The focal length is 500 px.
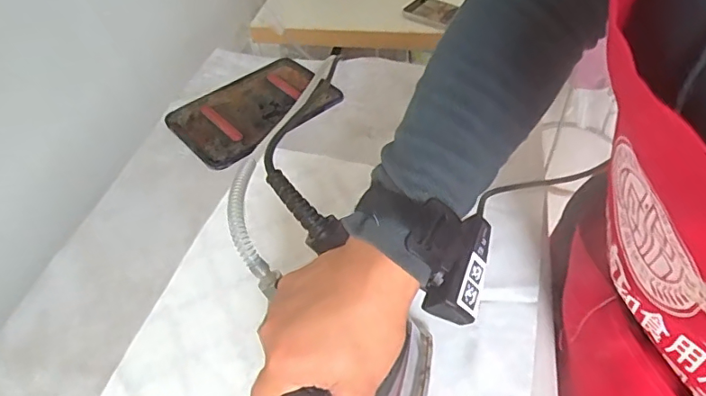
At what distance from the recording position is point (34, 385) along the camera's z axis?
438 millimetres

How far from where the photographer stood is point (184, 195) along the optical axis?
595 mm

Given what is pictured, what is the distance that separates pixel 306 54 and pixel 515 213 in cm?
61.0

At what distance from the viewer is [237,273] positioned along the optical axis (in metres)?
0.509

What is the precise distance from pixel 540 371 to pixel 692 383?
0.495ft

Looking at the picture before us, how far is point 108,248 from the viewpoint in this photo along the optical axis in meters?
0.538

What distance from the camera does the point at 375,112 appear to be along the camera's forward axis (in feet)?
2.305

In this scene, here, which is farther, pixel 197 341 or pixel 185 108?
pixel 185 108

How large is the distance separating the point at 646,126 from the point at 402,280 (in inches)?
6.33

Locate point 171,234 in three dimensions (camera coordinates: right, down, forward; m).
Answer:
(-0.199, 0.040, 0.551)

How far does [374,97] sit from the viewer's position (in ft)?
2.353

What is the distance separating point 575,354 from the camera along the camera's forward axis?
0.395 m

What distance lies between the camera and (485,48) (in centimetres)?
29.3

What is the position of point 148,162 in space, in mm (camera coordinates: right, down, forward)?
(-260, -45, 637)

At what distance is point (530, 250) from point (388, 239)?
25.8 cm

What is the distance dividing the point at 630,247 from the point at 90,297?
48.0 centimetres

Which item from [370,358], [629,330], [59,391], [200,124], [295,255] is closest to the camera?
[370,358]

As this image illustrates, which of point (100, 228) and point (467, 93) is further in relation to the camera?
point (100, 228)

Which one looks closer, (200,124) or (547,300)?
(547,300)

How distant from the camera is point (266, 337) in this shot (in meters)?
0.299

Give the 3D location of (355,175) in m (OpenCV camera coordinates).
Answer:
(0.003, -0.027, 0.610)

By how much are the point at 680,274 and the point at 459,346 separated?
0.247 metres

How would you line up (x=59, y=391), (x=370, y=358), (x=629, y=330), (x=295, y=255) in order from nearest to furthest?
(x=370, y=358), (x=629, y=330), (x=59, y=391), (x=295, y=255)
